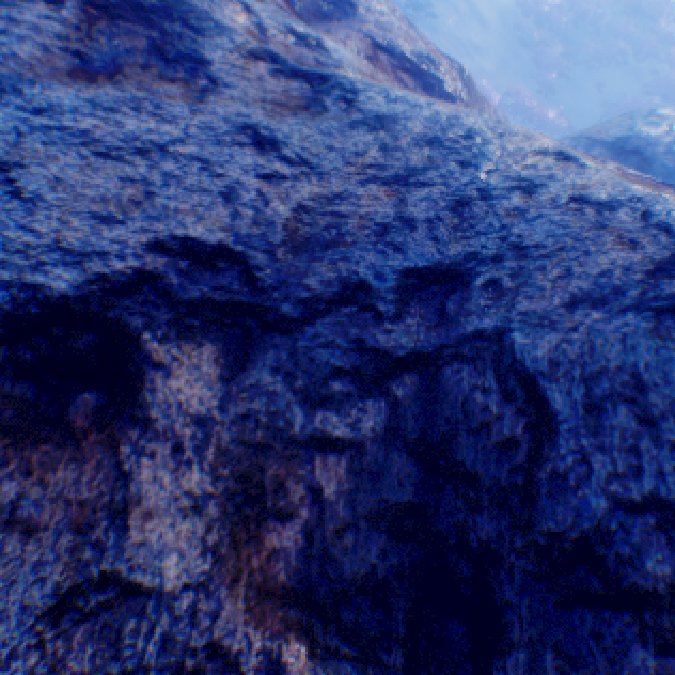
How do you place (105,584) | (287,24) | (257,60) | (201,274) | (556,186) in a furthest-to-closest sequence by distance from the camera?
(287,24) > (257,60) > (556,186) > (201,274) > (105,584)

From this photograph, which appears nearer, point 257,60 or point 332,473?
point 332,473

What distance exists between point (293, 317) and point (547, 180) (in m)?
1.68

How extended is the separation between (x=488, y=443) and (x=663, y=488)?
0.78m

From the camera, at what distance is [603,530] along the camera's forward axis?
9.74 ft

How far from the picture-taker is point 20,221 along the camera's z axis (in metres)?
3.04

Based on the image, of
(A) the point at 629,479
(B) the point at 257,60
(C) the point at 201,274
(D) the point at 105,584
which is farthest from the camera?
(B) the point at 257,60

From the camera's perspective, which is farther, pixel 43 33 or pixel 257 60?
pixel 257 60

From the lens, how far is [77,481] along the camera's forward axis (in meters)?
2.82

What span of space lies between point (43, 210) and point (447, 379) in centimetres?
194

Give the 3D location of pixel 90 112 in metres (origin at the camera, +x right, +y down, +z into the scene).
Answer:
(-1.16, -1.10, 3.33)

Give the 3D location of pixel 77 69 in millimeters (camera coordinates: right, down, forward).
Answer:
(-1274, -1352, 3447)

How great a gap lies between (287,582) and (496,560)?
952 millimetres

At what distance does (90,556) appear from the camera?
9.02ft

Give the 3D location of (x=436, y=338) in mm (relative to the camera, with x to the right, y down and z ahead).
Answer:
(504, -12, 3402)

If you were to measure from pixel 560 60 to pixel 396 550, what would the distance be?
2117 centimetres

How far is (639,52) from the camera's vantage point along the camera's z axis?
20635mm

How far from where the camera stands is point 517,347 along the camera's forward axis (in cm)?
328

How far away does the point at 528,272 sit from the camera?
3.50m

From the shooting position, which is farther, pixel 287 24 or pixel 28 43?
pixel 287 24

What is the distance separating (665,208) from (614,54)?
67.5 feet

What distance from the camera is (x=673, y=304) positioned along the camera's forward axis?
3197mm

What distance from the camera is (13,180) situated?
10.2ft
